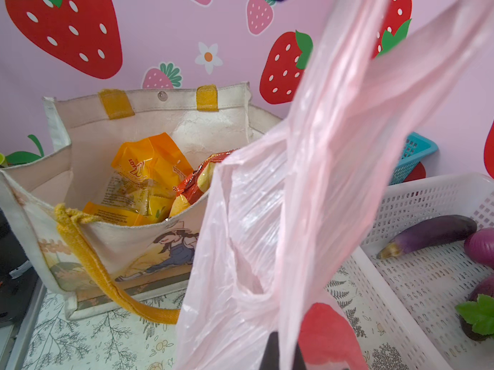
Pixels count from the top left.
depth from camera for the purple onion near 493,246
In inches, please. I'd say 15.2 in.
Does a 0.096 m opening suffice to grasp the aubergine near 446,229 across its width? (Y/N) Y
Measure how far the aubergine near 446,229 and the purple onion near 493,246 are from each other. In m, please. The distance is about 0.068 m.
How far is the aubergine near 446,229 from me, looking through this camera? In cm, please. Close to 43.1 cm.
